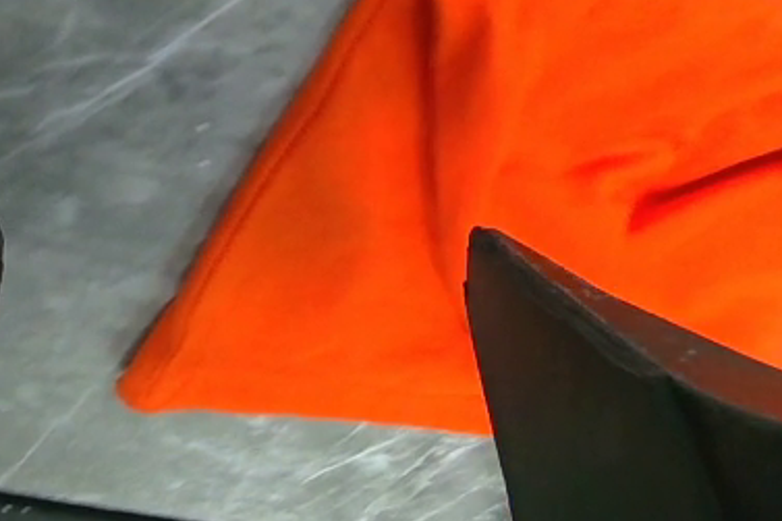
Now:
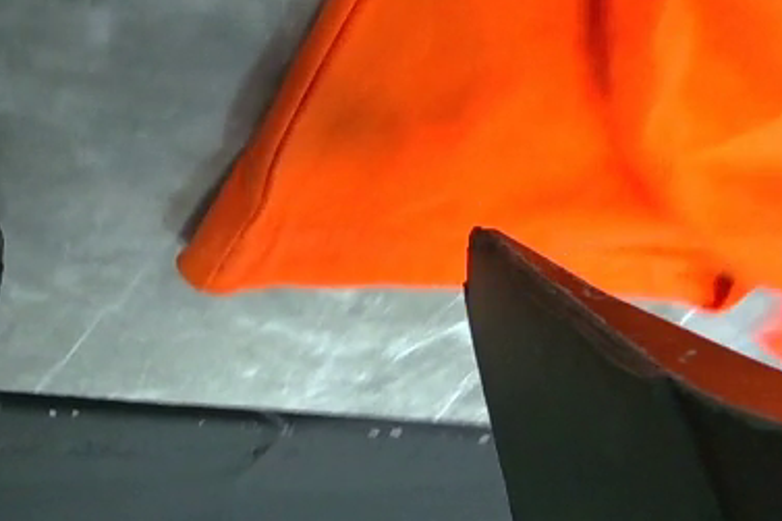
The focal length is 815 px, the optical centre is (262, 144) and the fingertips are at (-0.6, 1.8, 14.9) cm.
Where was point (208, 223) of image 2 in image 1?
[143, 353]
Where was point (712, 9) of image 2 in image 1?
[524, 213]
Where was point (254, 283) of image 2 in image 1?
[179, 405]
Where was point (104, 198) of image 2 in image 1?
[62, 331]
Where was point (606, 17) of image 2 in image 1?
[439, 217]
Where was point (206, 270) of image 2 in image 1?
[140, 392]
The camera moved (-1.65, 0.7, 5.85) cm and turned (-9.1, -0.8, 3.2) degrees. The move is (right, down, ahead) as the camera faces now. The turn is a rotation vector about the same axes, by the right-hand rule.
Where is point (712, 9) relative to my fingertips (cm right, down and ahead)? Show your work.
In image 1: (524, 213)
Lens distortion: small
With the camera's turn undone = (524, 213) rotated by (9.1, 0.8, -3.2) degrees = (537, 68)
Parallax in x = 537 − 712 = -175 px
Pixels from centre = 537 − 262 = 275 px
Depth = (focal length × move right − pixels from centre × move ahead) / parallax = (815 × (-1.65) − 275 × 5.85) / (-175) = (-1344.75 − 1608.75) / (-175) = -2953.5 / (-175) = 16.9 cm
Right of the camera = (x − centre x) × depth / focal length = (712 − 262) × 16.9 / 815 = 9.3 cm
Down from the camera = (y − centre y) × depth / focal length = (9 − 144) × 16.9 / 815 = -2.8 cm
From the fingertips = (right, down, depth) − fingertips = (9.3, -2.8, 16.9) − (-0.6, 1.8, 14.9) = (9.9, -4.6, 2.0) cm
Would closing now pinch that exact spot? no
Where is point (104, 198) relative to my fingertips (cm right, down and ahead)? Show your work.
In image 1: (62, 331)
Lens distortion: small, but the shift is too small to rely on once the turn is undone
Depth ≈ 16.5 cm
Right of the camera = (x − centre x) × depth / focal length = (104 − 262) × 16.5 / 815 = -3.2 cm
Down from the camera = (y − centre y) × depth / focal length = (198 − 144) × 16.5 / 815 = 1.1 cm
From the fingertips = (right, down, depth) − fingertips = (-3.2, 1.1, 16.5) − (-0.6, 1.8, 14.9) = (-2.6, -0.7, 1.6) cm
Would closing now pinch that exact spot? maybe
